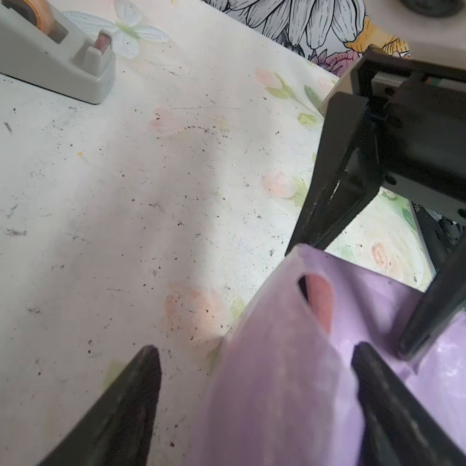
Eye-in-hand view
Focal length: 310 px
- how much do we shift the wrist sideways to center the fingers on the tape dispenser
Measure in cm.
= left 17.8
- How far back from the lens is the tape dispenser, in cm? Just the number.
= 23.6
- Find the gripper-frame vertical offset from the pointing axis to the tape dispenser. Measure in cm.
= up 7.8
